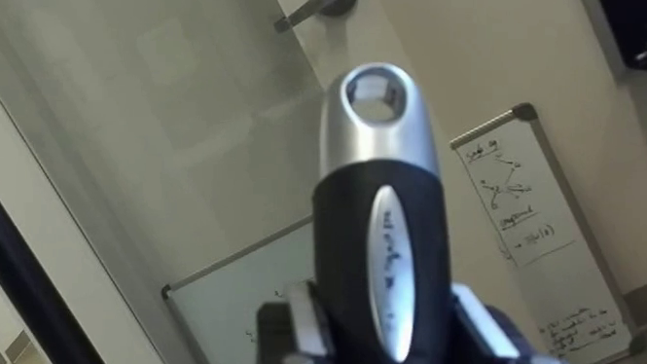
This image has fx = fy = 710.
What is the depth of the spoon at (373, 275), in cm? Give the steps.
Physical size ~ 2.8 cm
Endpoints: (316, 278), (450, 273)
Size in the image = sqrt((450 - 316)**2 + (278 - 273)**2) = 134 px
Depth = focal length * physical size / size in the image = 710 * 2.8 / 134 = 14.8 cm
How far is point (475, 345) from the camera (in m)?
0.14
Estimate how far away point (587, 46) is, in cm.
153.5
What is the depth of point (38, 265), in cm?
44.9
